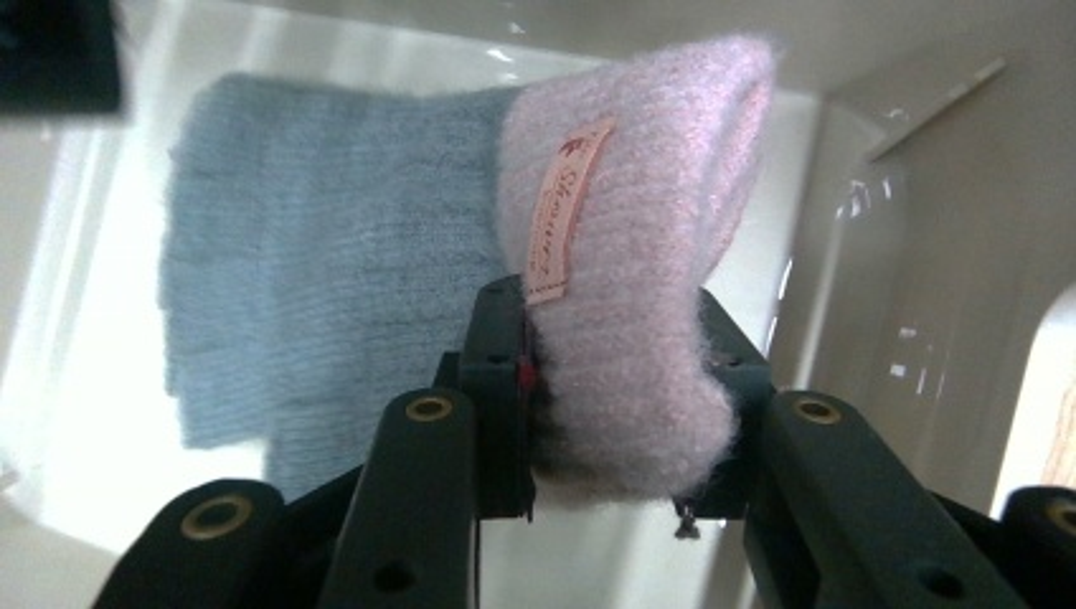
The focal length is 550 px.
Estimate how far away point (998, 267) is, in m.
0.131
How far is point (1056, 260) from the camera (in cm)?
12.9
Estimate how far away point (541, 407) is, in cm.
8.6
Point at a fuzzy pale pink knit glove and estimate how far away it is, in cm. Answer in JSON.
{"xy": [638, 419], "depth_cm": 7.6}
